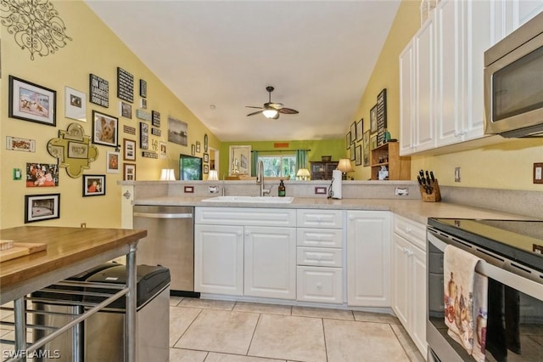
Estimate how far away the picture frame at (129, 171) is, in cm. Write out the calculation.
Opposite edges: (129, 163), (129, 180)
Actual size ≈ 28.8 cm
Size in pixels = 180 − 163 = 17 px
Focal length ≈ 270 px
Distance from the camera = focal length × actual size ÷ size in pixels = 270 × 28.8 ÷ 17 = 457.4 cm
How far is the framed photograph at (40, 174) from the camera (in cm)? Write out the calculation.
Opposite edges: (26, 174), (58, 174)
Actual size ≈ 36.0 cm
Size in pixels = 58 − 26 = 32 px
Distance from the camera = focal length × actual size ÷ size in pixels = 270 × 36.0 ÷ 32 = 303.8 cm
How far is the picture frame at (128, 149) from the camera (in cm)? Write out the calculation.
Opposite edges: (129, 139), (129, 160)
Actual size ≈ 35.4 cm
Size in pixels = 160 − 139 = 21 px
Distance from the camera = focal length × actual size ÷ size in pixels = 270 × 35.4 ÷ 21 = 455.1 cm
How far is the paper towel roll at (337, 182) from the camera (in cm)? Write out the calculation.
Opposite edges: (336, 169), (336, 198)
Actual size ≈ 29.1 cm
Size in pixels = 198 − 169 = 29 px
Distance from the camera = focal length × actual size ÷ size in pixels = 270 × 29.1 ÷ 29 = 270.9 cm
